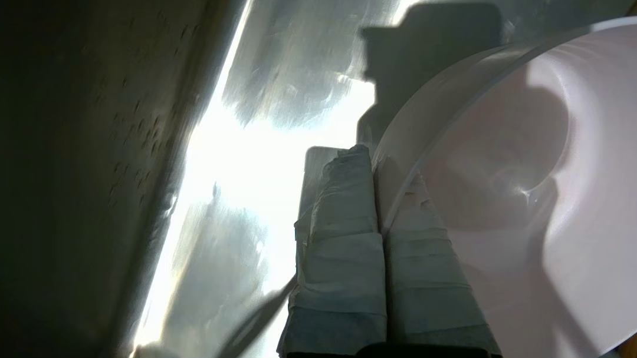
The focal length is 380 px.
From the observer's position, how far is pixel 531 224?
183 mm

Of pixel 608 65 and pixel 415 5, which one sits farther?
pixel 415 5

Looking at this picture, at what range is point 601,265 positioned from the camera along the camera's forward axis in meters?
0.17

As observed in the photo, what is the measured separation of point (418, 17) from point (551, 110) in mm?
78

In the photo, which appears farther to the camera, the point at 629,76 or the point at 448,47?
the point at 448,47

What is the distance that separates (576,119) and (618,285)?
76 millimetres

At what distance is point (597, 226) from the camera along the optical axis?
0.17 meters

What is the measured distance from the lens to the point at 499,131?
166 millimetres

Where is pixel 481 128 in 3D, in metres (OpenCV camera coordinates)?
(0.072, -0.023, 0.165)

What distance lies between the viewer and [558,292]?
0.563 ft

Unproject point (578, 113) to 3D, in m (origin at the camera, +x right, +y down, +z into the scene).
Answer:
(0.115, -0.029, 0.162)

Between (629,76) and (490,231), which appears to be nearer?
(629,76)

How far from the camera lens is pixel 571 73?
150 mm

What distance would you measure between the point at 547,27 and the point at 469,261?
0.12 meters

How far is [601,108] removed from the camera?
154mm

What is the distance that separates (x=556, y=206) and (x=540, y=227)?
0.49 inches

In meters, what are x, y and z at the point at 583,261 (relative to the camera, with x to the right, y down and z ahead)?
(0.124, 0.038, 0.170)

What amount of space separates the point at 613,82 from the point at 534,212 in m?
0.07

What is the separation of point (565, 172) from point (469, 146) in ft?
0.16

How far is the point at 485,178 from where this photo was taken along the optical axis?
0.577ft

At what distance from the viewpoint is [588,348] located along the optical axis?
154mm
